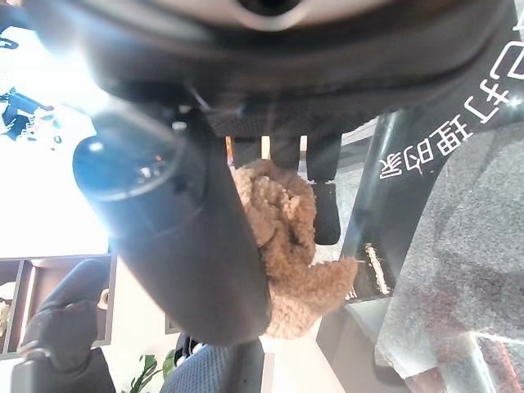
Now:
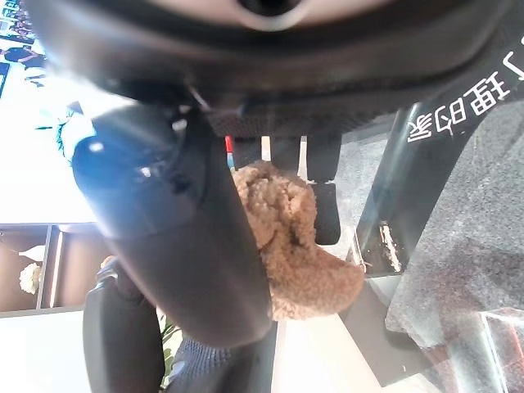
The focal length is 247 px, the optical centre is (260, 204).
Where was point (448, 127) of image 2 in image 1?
[417, 166]
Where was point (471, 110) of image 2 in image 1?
[437, 150]
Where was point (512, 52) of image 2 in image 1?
[472, 97]
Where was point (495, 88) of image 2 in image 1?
[459, 129]
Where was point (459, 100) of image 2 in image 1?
[426, 140]
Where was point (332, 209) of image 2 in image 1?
on the gripper
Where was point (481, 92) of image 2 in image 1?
[446, 133]
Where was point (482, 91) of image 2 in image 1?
[447, 132]
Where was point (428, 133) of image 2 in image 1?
[399, 171]
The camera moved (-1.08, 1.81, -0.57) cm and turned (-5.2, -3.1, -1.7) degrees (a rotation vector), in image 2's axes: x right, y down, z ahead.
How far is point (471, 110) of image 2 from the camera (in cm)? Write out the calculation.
Same point in image 1: (437, 150)
Lens distortion: small
Corrected for the turn = (437, 150) rotated by (5.2, 3.1, 1.7) degrees = (465, 129)
Parallax in y = 129 − 110 = 19 px
Pixels from centre = 129 − 204 = -75 px
Depth = (focal length × move down − pixels from centre × move ahead) / parallax = (247 × 1.81 − (-75) × (-0.57)) / 19 = (447.07 − 42.75) / 19 = 404.32 / 19 = 21.3 cm
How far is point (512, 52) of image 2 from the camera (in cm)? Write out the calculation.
Same point in image 1: (472, 97)
Lens distortion: too large to triangulate
Depth ≈ 17.9 cm
